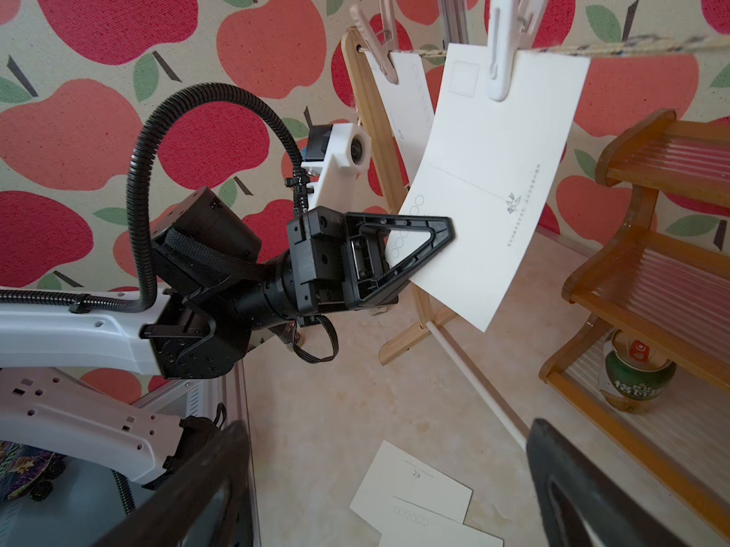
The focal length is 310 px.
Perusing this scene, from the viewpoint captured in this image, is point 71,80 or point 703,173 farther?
point 71,80

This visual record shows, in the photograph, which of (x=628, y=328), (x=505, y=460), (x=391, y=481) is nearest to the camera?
(x=628, y=328)

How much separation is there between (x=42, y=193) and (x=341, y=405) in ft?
1.924

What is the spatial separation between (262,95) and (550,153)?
0.557m

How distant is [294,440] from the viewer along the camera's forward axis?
542 mm

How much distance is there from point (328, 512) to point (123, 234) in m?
0.567

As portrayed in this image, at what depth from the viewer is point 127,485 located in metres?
0.383

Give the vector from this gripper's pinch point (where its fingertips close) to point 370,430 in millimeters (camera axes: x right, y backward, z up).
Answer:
(4, -408, -188)

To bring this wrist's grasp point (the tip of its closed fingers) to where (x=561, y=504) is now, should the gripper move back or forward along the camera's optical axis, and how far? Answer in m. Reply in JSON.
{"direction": "back", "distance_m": 0.022}

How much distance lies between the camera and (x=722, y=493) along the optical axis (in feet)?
1.016

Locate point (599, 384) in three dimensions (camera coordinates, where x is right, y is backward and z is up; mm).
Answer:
(316, -394, -139)

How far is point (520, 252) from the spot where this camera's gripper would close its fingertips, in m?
0.128

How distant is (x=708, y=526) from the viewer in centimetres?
30.1

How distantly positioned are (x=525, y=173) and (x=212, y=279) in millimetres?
217

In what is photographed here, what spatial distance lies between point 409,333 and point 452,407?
0.154 meters

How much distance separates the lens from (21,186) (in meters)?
0.514

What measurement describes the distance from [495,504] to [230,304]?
0.385m

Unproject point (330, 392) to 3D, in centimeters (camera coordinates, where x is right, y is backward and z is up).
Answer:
(-6.1, -58.1, -20.5)

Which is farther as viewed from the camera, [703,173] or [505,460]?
[505,460]

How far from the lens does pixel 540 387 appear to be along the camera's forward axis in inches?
17.70

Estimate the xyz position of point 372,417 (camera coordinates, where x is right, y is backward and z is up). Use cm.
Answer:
(1.6, -51.6, -22.3)

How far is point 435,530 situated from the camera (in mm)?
385

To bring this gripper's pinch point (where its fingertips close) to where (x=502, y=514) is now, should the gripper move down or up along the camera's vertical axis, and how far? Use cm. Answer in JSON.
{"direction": "down", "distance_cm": 22.6}

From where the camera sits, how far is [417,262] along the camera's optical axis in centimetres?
20.8

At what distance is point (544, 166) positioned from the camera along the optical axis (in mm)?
155

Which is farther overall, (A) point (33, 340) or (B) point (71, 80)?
(B) point (71, 80)

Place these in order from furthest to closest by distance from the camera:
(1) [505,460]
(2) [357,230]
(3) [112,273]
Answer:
(3) [112,273], (1) [505,460], (2) [357,230]
